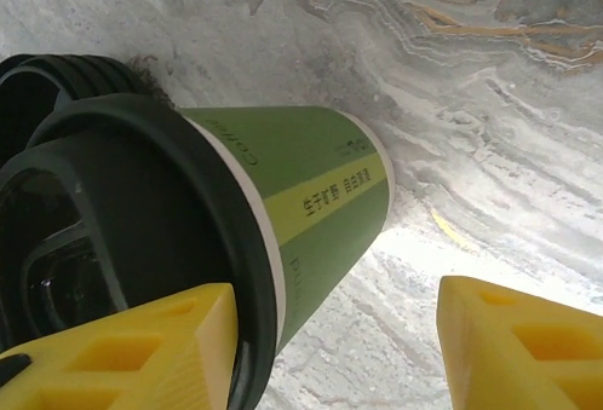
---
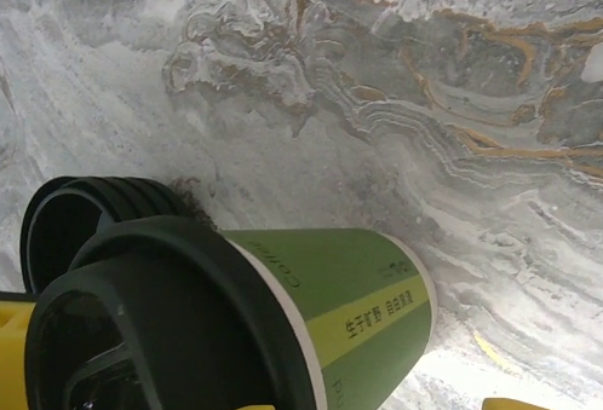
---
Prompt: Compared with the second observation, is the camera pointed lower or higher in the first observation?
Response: Lower

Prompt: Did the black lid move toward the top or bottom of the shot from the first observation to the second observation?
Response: Bottom

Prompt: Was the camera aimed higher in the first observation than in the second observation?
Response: No

